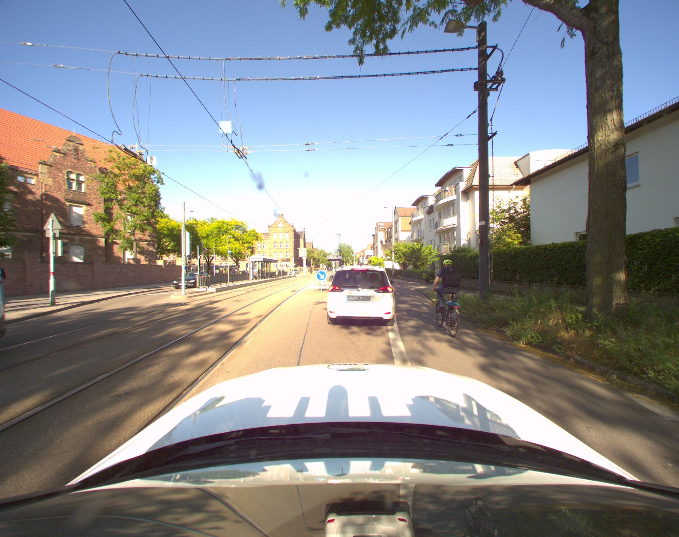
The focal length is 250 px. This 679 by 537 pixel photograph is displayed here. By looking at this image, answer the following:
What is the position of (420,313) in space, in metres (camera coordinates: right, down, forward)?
(2.61, 1.57, 8.68)

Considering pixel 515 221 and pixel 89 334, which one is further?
pixel 515 221

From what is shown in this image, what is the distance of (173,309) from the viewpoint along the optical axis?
1050 cm

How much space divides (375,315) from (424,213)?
31.3 m

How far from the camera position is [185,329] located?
6710 mm

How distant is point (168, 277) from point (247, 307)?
27253mm

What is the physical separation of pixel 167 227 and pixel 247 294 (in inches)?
2037

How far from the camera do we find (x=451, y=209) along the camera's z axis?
26.7 m

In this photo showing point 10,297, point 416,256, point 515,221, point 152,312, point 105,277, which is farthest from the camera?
point 416,256

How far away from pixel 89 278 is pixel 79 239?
1703 centimetres

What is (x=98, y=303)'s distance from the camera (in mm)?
12866

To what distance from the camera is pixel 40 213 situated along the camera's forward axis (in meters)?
28.6

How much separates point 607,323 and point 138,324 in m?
11.2

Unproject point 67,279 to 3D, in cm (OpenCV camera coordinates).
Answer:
(-1946, 87, 1787)

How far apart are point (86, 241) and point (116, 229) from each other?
3.82 m

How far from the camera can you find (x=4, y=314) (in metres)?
5.01

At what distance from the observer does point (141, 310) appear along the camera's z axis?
1031 centimetres

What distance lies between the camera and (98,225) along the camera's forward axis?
32344 millimetres

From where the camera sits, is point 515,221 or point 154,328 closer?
point 154,328

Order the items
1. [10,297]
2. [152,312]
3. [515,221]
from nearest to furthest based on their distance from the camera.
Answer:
[10,297], [152,312], [515,221]

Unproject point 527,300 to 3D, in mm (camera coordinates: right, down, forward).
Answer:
(4101, 736, 5690)

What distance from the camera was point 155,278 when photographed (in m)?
28.4

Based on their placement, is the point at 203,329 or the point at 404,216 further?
the point at 404,216
